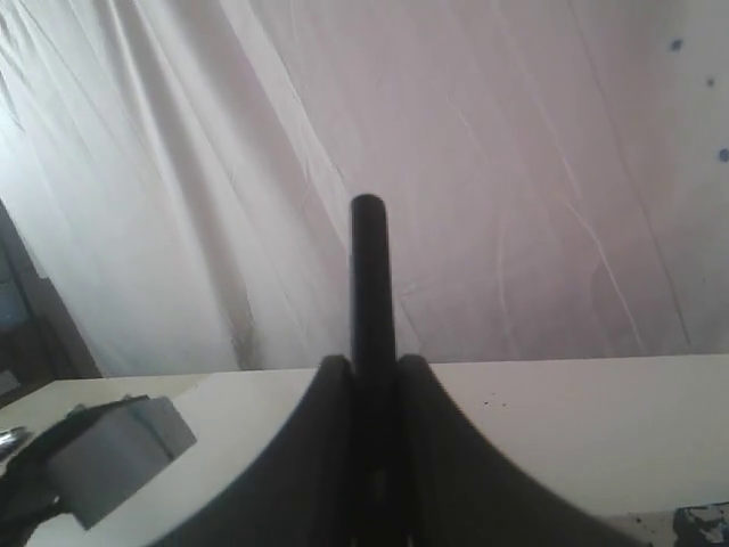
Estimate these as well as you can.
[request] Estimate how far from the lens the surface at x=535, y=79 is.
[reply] Looks like 57.7 centimetres.
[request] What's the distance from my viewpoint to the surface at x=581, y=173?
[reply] Maybe 58.5 centimetres.
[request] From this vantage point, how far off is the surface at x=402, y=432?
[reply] That's 9.6 centimetres.
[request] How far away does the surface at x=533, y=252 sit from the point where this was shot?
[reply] Close to 65.5 centimetres.
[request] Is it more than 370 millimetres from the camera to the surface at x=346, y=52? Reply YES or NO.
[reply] YES
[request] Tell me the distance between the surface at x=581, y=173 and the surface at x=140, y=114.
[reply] ~84.7 centimetres
